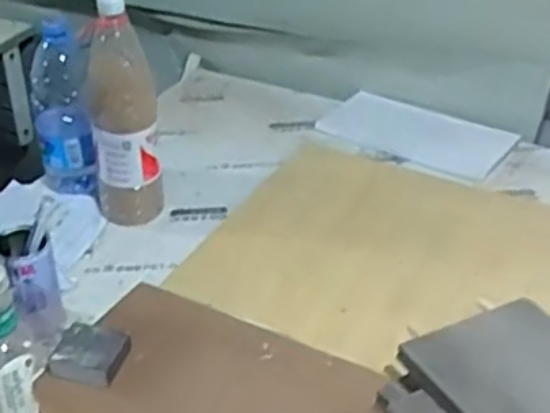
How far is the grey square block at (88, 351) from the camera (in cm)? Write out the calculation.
Endpoints: (56, 346), (123, 363)
Real size ≈ 7.4 cm
Size in the image = √((123 − 56)² + (363 − 346)²) = 69 px
Focal length ≈ 770 px
Distance = focal length × real size / size in the image = 770 × 7.4 / 69 = 82.6 cm
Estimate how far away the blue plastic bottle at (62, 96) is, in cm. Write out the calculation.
Endpoints: (47, 19), (73, 194)
Real size ≈ 24.7 cm
Size in the image = √((73 − 47)² + (194 − 19)²) = 177 px
Distance = focal length × real size / size in the image = 770 × 24.7 / 177 = 107.5 cm
